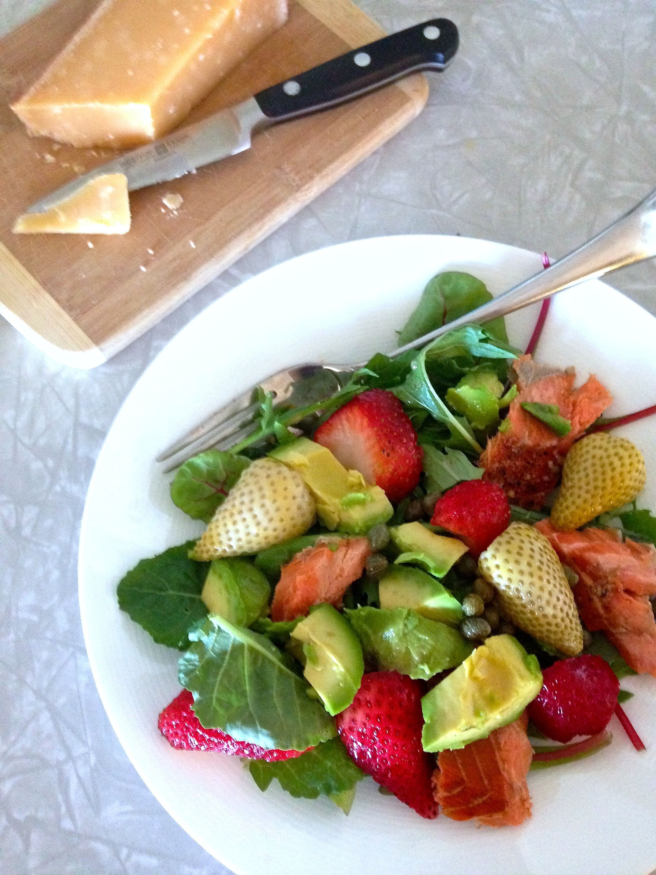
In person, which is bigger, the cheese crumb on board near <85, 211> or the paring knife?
The paring knife.
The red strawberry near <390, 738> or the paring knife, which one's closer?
The red strawberry.
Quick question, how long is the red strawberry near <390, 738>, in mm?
Roughly 48 millimeters.
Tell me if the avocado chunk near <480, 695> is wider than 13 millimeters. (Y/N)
Y.
